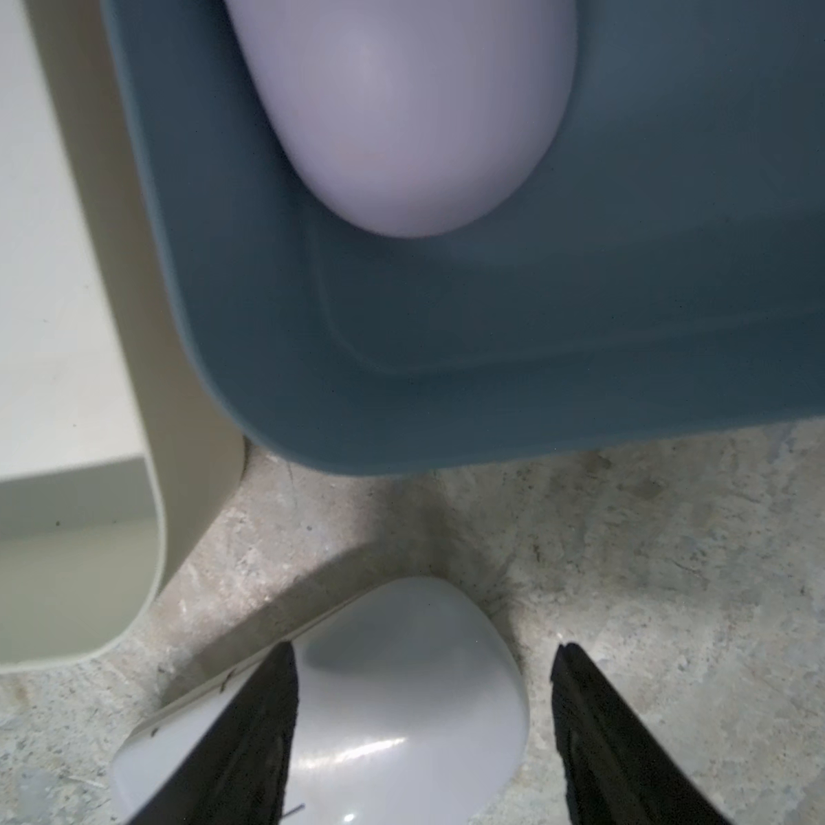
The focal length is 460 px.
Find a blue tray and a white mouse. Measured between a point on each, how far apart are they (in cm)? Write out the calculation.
Blue tray: at (781, 236), depth ≈ 9.6 cm
White mouse: at (414, 95), depth ≈ 7.8 cm
Gap in the image plane ≈ 7.8 cm
Depth gap = 9.6 - 7.8 = 1.8 cm
Straight-line distance = sqrt(gap in the image plane^2 + depth gap^2) = sqrt(7.8^2 + 1.8^2) = 8.0 cm
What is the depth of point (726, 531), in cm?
11.0
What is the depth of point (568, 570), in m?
0.12
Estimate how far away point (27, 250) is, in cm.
11.4
